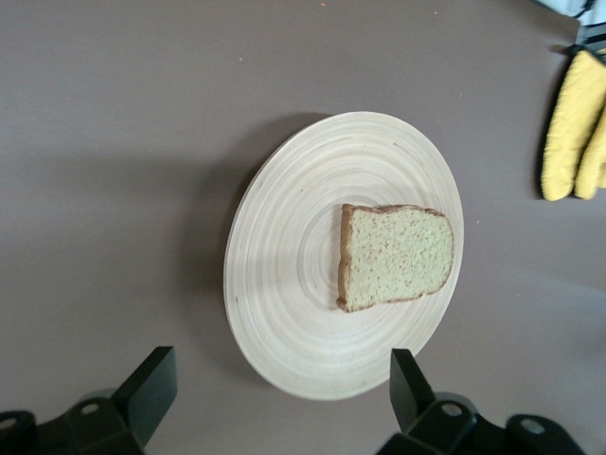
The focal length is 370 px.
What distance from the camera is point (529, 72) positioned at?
53.2cm

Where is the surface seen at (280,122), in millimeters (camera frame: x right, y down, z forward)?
(-25, -106, 359)

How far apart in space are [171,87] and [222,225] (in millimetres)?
126

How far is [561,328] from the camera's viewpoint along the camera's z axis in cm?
72.0

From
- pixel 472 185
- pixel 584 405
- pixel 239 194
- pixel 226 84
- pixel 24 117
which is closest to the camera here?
pixel 24 117

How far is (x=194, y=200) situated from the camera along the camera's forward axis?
32.9cm

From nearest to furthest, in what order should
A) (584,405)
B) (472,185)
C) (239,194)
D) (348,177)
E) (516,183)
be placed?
(239,194) → (348,177) → (472,185) → (516,183) → (584,405)

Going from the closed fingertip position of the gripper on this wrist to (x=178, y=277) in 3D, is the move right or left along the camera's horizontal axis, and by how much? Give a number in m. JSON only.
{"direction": "left", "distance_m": 0.106}

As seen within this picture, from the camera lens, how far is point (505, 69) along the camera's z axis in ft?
1.652

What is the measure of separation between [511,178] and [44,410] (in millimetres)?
629

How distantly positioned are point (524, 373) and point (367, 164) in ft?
1.827

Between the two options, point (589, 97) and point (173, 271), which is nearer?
point (173, 271)

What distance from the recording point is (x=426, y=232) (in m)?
0.423

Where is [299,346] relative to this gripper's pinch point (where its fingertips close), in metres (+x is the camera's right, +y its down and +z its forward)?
(0.004, 0.059, 0.223)

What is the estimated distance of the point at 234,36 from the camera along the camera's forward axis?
0.320m

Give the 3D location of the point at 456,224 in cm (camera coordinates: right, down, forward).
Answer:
(18.5, -0.9, 44.9)

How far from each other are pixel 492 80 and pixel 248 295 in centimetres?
43.5

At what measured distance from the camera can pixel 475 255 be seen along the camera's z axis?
0.544 meters

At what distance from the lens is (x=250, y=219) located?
0.318m

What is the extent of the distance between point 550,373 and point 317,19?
784 mm

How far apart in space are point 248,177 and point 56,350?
21.6 centimetres

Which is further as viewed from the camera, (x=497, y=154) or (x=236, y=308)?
(x=497, y=154)

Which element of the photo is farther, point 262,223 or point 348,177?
point 348,177

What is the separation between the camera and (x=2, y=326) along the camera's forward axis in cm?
27.3

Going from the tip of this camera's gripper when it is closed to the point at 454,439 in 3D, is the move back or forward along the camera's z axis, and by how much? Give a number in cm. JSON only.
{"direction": "back", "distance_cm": 7.1}

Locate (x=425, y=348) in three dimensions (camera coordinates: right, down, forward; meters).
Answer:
(0.173, 0.168, 0.528)

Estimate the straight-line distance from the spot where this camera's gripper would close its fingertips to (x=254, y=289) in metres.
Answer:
0.182
